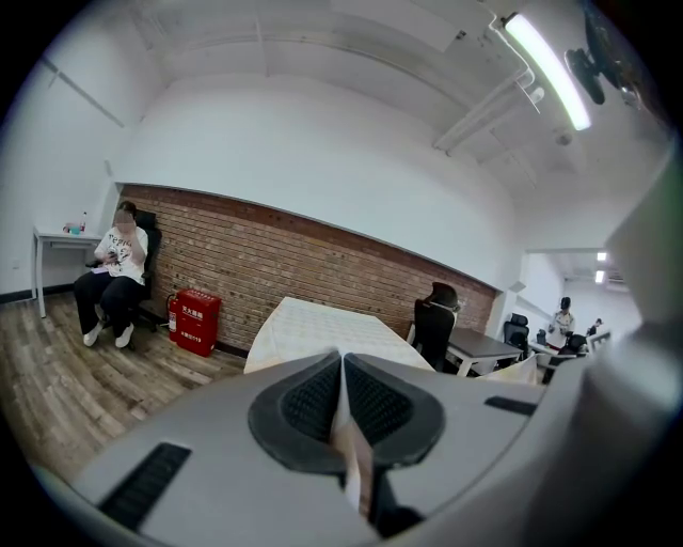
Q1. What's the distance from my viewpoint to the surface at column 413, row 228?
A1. 150 centimetres

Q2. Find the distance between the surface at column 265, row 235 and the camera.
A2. 137 centimetres

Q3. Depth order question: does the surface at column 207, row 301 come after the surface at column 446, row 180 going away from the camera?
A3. no

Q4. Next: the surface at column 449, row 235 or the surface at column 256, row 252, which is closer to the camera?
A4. the surface at column 256, row 252

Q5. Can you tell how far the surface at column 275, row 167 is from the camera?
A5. 122 centimetres

